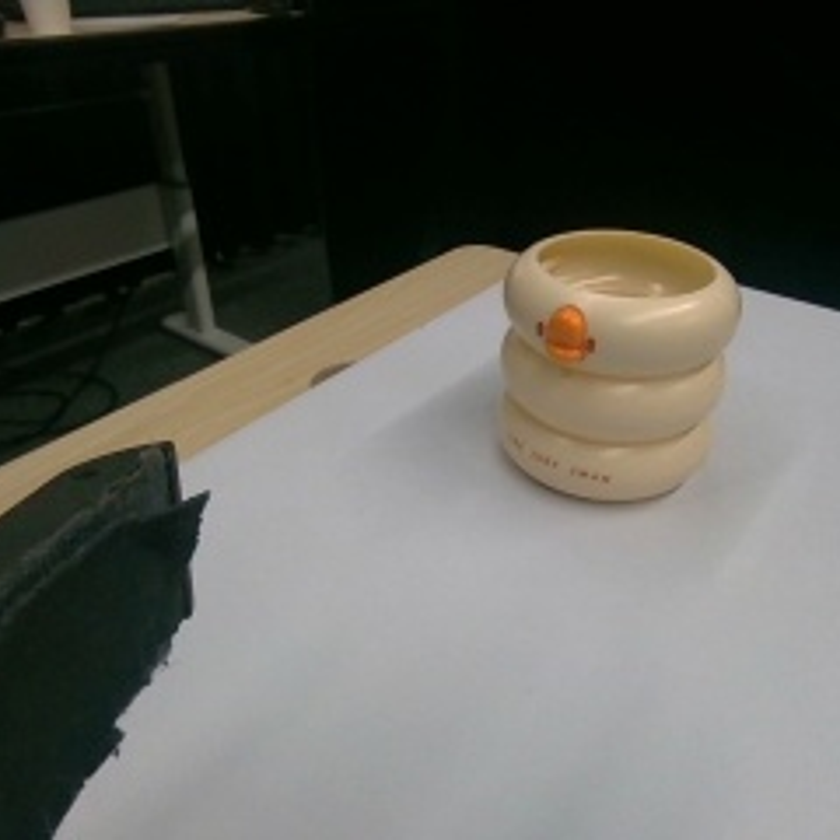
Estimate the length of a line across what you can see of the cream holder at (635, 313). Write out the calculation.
Actual size ≈ 9.7 cm
Edges: (505, 304), (740, 304)
Size in the image = 740 − 505 = 235 px
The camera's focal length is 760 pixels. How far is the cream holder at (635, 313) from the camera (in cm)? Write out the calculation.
Depth = focal length × actual size ÷ size in the image = 760 × 9.7 ÷ 235 = 31.4 cm
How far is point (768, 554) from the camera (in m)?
0.317
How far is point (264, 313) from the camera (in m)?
1.976
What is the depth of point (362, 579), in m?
0.297
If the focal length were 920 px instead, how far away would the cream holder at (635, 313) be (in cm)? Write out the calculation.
Depth = focal length × actual size ÷ size in the image = 920 × 9.7 ÷ 235 = 38.0 cm
